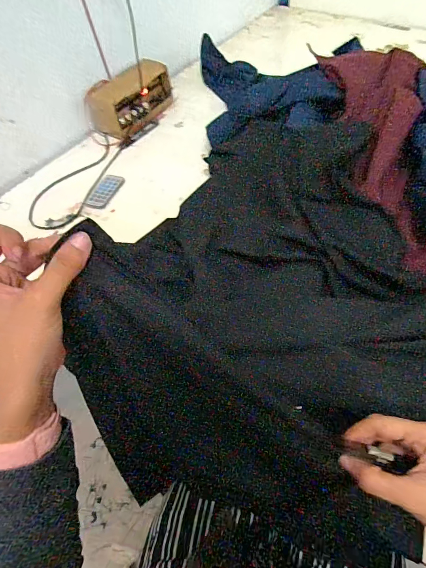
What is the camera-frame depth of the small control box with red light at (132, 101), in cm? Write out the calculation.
Edge pixels: (89, 120), (170, 79)
Physical size across the line of sight: about 19.7 cm
Size in the image = sqrt((170 - 89)^2 + (120 - 79)^2) = 91 px
Focal length: about 320 px
Distance from the camera = focal length * physical size / size in the image = 320 * 19.7 / 91 = 69.3 cm
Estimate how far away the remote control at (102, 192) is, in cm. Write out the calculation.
Edge pixels: (117, 176), (91, 208)
Physical size across the line of sight: about 7.9 cm
Size in the image = sqrt((117 - 91)^2 + (208 - 176)^2) = 41 px
Distance from the camera = focal length * physical size / size in the image = 320 * 7.9 / 41 = 61.7 cm
